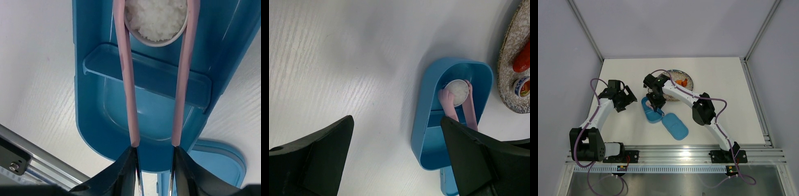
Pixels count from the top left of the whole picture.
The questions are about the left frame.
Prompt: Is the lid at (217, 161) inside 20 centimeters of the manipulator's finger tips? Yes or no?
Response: Yes.

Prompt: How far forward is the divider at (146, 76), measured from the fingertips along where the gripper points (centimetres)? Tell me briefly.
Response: Roughly 4.4 centimeters.

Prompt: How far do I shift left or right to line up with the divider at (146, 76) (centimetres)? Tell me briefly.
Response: Probably 0.7 centimeters left.

